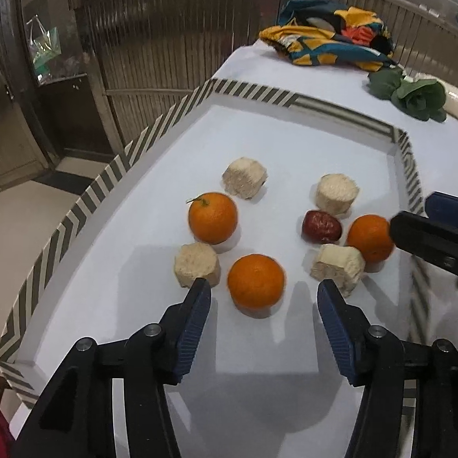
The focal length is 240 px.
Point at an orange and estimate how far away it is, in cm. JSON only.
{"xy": [256, 283], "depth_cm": 11.9}
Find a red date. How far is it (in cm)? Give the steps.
Location: (321, 227)
Endpoints: (301, 225), (342, 230)
Apparent size = sqrt((342 - 301)**2 + (230 - 225)**2) = 41 px
Real size ~ 2.7 cm
Depth = focal length * real size / apparent size = 240 * 2.7 / 41 = 15.8 cm
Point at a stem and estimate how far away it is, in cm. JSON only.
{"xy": [203, 201], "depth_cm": 13.8}
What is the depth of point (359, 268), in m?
0.133
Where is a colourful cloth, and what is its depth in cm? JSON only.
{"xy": [329, 43], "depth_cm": 34.1}
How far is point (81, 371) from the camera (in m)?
0.050
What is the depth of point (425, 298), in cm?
11.2
